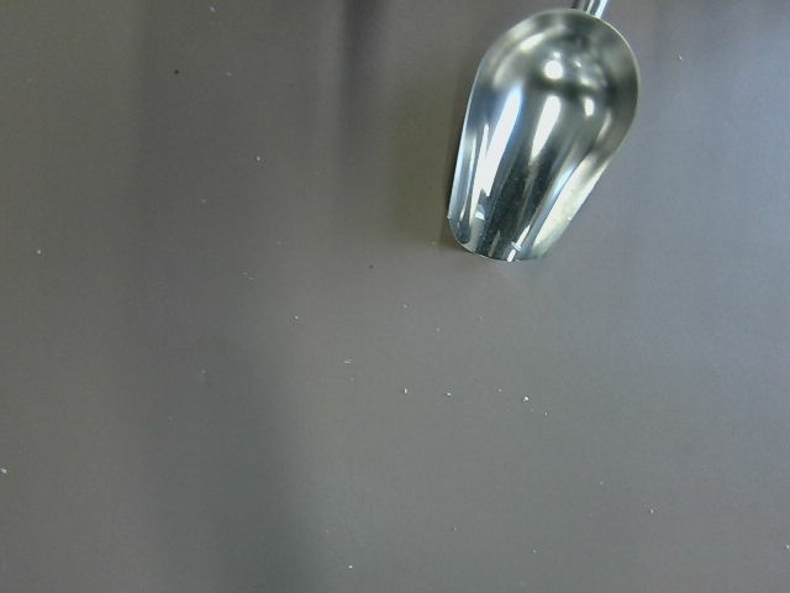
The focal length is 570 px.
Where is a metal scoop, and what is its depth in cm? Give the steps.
Location: (556, 89)
Edge pixels: (467, 108), (617, 146)
Size in pixels = sqrt((617 - 467)^2 + (146 - 108)^2) = 155 px
True size ≈ 9.4 cm
Distance from the camera = focal length * true size / size in pixels = 570 * 9.4 / 155 = 34.6 cm
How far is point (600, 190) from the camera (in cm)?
38.2
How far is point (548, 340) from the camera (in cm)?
38.6
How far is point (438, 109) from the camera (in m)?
0.368
